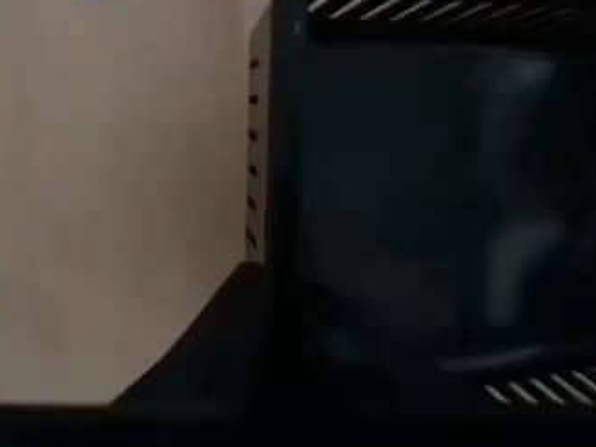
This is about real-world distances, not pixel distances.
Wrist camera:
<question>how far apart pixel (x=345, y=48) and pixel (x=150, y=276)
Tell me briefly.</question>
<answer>My estimate is 8.9 centimetres.</answer>
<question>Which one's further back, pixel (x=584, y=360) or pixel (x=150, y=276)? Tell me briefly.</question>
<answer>Pixel (x=584, y=360) is the more distant one.</answer>
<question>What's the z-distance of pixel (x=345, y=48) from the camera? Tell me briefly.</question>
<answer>Estimated at 17.7 centimetres.</answer>
